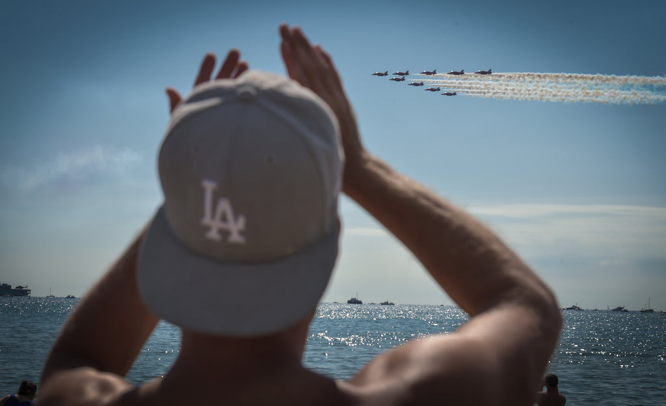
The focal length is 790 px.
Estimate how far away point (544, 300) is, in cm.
77.9
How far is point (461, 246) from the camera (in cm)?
79.7
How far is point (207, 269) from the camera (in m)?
0.730
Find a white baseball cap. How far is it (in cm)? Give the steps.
Pixel: (245, 209)
Opposite edges: (215, 332), (275, 75)
Size in pixels = √((275 - 215)² + (332 - 75)²) = 264 px
Real size ≈ 24.0 cm
Distance from the camera = focal length × real size / size in pixels = 790 × 24.0 / 264 = 71.8 cm
